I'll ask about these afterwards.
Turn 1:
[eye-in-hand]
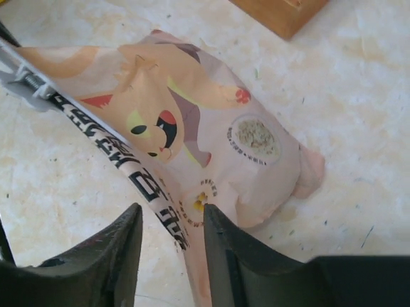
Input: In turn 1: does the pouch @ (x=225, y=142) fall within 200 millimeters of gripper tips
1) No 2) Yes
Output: 2)
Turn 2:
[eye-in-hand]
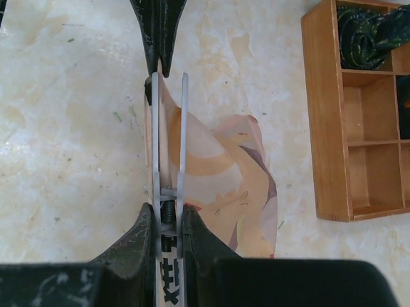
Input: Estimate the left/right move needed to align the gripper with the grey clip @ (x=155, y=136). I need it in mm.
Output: 10 millimeters to the left
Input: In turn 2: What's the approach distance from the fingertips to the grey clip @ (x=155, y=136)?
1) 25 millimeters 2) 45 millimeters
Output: 1)
